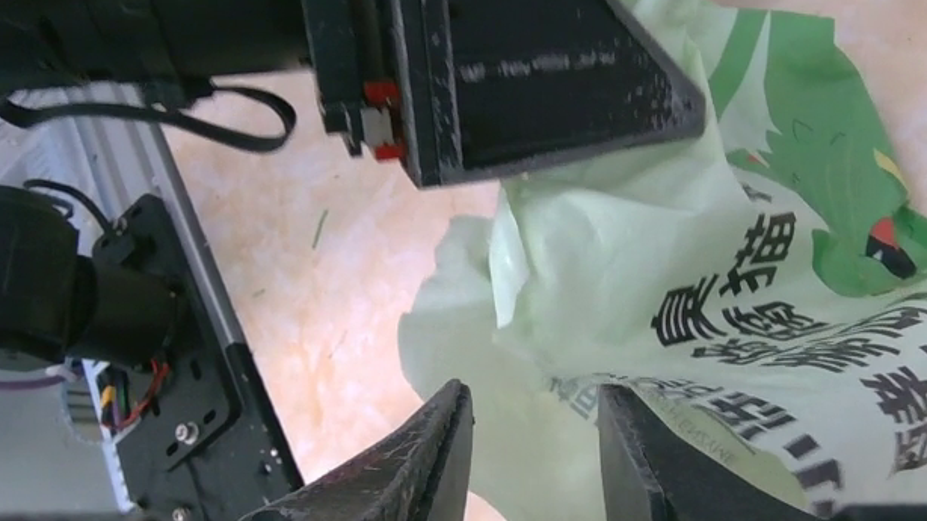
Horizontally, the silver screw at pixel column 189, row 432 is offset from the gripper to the left.
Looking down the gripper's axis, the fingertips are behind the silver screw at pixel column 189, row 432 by 12 cm.
